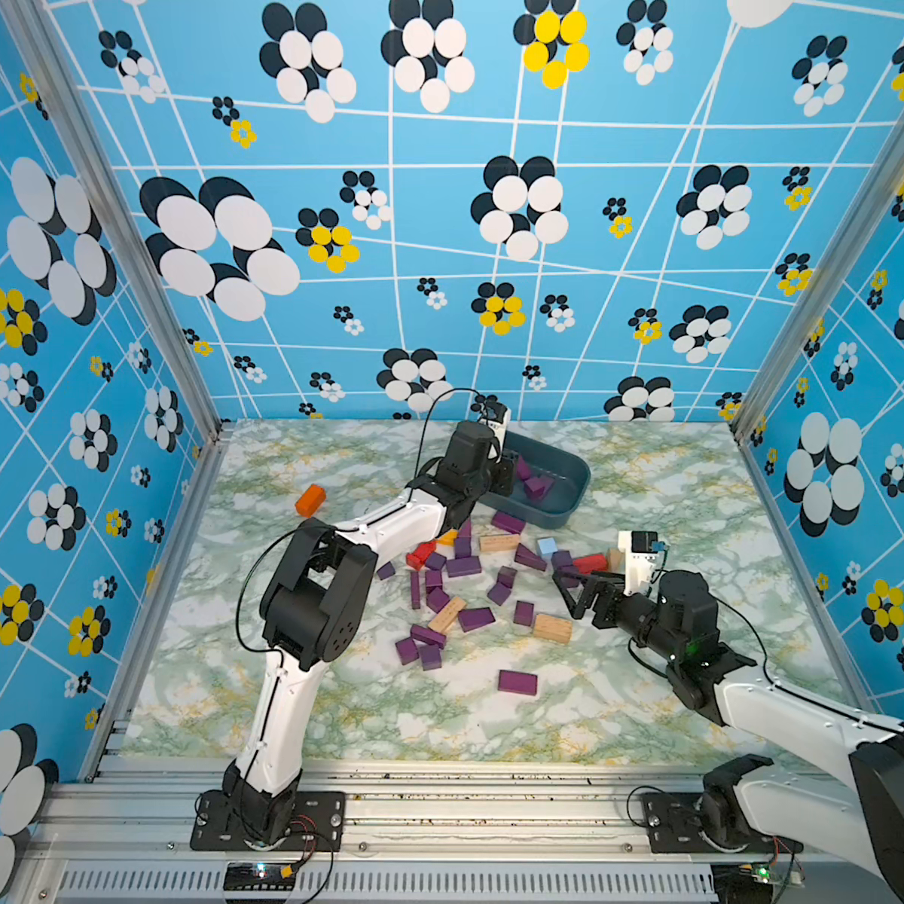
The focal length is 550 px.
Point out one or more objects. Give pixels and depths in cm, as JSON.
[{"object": "dark teal storage bin", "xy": [570, 472], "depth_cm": 110.3}, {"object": "natural wood slanted brick", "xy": [441, 624], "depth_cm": 92.6}, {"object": "lone purple brick", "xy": [523, 682], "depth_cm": 86.6}, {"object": "natural wood printed brick", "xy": [490, 543], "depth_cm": 102.5}, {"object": "natural wood large brick", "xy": [546, 627], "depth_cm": 90.5}, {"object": "purple long brick", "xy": [471, 619], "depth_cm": 93.7}]
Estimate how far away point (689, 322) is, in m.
1.072
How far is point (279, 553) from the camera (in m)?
1.030
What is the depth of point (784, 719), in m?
0.542
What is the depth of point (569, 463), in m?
1.110
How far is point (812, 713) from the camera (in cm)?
52.2
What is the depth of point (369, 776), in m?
0.817
